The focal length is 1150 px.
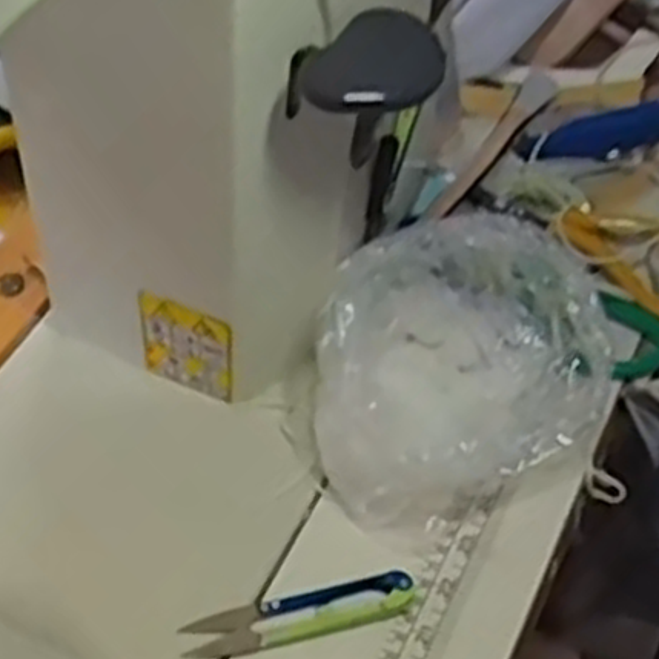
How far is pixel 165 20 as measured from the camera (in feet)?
1.430

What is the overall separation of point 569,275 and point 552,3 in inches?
11.29

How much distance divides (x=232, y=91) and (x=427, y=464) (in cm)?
17.8

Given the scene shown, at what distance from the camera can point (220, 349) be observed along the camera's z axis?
0.554 metres

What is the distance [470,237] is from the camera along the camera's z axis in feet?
1.743

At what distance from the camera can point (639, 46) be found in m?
0.772

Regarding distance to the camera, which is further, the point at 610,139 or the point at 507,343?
the point at 610,139

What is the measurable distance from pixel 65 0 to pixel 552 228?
0.307 m

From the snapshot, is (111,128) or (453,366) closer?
(111,128)

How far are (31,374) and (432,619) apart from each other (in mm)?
237

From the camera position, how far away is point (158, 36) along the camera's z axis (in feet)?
1.455

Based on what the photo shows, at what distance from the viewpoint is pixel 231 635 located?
1.623 ft

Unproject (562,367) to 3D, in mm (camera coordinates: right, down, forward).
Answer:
(112, 19, 557)

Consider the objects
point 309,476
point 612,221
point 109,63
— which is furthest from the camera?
point 612,221

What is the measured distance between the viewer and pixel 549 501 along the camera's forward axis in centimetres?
54.0

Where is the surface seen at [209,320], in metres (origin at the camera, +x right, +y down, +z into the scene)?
(-0.056, -0.004, 0.543)

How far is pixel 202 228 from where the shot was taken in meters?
0.496

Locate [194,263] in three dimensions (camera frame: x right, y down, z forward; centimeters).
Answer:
(-6.0, -2.8, 51.5)

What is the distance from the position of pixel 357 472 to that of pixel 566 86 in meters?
0.348

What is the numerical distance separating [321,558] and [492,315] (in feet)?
0.487

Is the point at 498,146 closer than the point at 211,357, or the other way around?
the point at 211,357

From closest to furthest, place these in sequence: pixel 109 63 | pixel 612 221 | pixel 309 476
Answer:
pixel 109 63, pixel 309 476, pixel 612 221

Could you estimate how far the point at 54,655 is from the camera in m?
0.483
